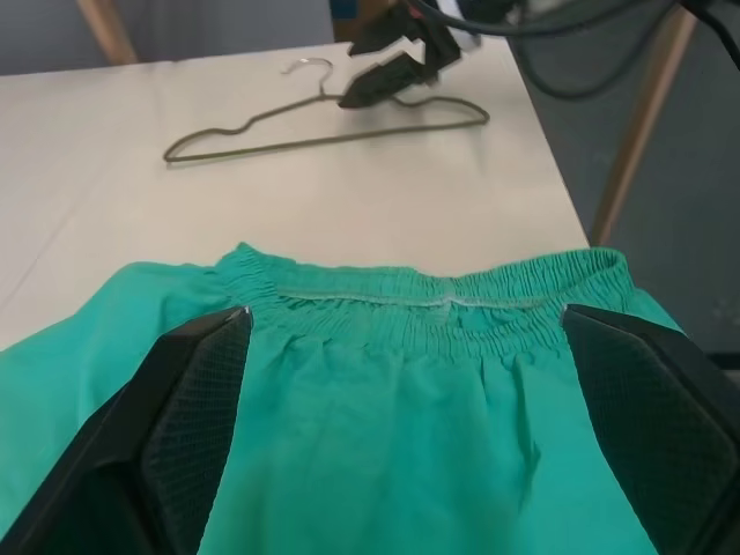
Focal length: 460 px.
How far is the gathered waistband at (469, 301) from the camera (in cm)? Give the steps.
True size ~ 19.5 cm
Endpoints: (234, 298), (625, 303)
Apparent size = sqrt((625 - 234)**2 + (303 - 298)**2) = 391 px
Depth = focal length * true size / apparent size = 460 * 19.5 / 391 = 22.9 cm
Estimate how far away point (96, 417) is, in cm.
6.3
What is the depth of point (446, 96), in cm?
39.5
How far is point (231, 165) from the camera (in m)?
0.357
